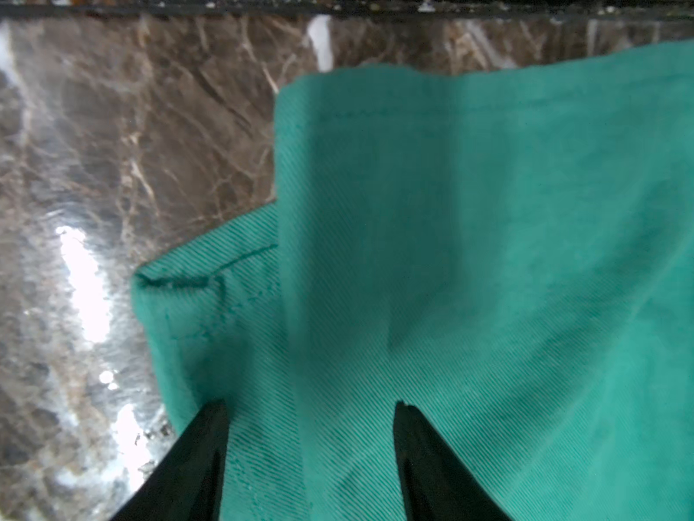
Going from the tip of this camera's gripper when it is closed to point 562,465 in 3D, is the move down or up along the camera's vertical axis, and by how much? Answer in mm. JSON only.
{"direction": "down", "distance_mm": 39}

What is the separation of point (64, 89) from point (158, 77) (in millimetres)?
24

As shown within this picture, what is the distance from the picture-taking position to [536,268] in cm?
12.9

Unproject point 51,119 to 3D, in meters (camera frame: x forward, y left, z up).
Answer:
(0.069, 0.079, 0.035)

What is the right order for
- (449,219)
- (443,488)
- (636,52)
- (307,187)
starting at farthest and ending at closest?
1. (636,52)
2. (449,219)
3. (307,187)
4. (443,488)

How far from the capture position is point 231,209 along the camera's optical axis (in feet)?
0.297

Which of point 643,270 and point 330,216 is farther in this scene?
point 643,270

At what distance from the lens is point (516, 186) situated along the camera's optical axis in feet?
0.406

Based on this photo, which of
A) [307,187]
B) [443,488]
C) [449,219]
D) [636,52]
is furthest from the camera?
[636,52]

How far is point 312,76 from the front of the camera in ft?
0.300

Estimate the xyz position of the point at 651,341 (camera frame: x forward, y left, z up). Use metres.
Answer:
(0.153, -0.141, -0.036)

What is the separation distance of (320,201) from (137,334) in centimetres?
7.1

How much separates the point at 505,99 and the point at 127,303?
152mm

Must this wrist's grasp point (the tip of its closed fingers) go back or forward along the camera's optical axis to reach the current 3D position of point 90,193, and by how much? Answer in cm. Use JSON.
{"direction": "back", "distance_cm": 2.0}

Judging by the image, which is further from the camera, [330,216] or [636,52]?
[636,52]

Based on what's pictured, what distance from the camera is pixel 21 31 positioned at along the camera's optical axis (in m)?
0.064

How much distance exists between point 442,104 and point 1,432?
17.4 centimetres

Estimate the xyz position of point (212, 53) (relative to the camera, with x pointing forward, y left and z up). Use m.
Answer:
(0.081, 0.040, 0.057)

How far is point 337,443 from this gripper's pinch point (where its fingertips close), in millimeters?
24

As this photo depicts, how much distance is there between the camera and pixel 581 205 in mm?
132

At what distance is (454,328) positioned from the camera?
12.4 cm

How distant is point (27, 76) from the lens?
0.217 feet

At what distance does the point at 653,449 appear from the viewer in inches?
6.53

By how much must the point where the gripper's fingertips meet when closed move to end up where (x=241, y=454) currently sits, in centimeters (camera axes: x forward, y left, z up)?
(0.6, 2.8, -1.6)

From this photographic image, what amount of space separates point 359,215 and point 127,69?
7.9 cm

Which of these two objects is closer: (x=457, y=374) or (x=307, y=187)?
(x=307, y=187)

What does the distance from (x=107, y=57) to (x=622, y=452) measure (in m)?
0.259
